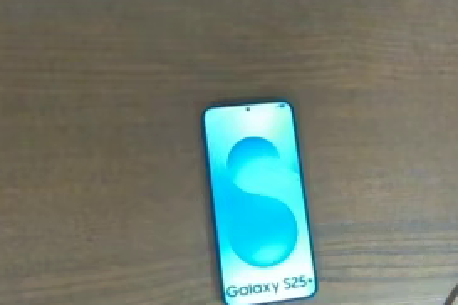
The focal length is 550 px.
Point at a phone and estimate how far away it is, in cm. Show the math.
Pixel: (264, 250)
Edges: (246, 104), (271, 301)
Size in pixels = sqrt((271 - 246)**2 + (301 - 104)**2) = 199 px
Actual size ~ 15.7 cm
Depth = focal length * actual size / size in pixels = 550 * 15.7 / 199 = 43.4 cm
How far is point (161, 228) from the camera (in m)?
0.42
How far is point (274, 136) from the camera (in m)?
0.44
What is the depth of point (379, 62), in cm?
47.9
